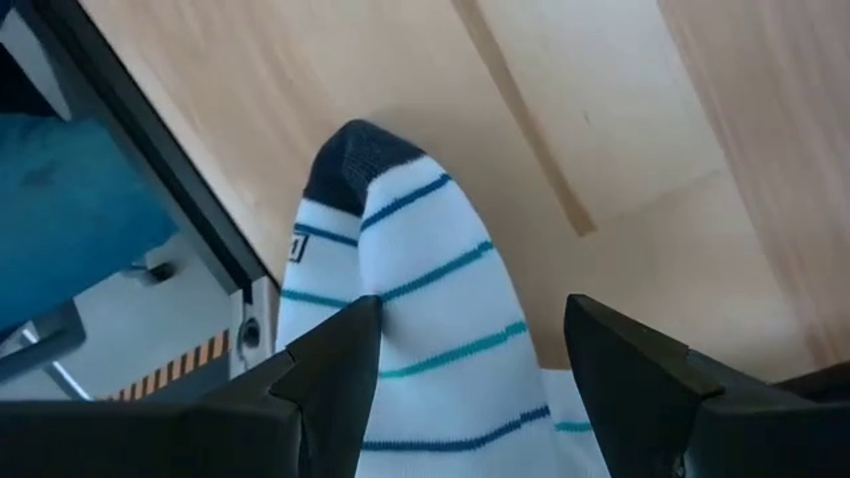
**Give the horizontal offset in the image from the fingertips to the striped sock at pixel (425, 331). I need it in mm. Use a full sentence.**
For the fingers to line up with the striped sock at pixel (425, 331), the hand should shift 12mm left.

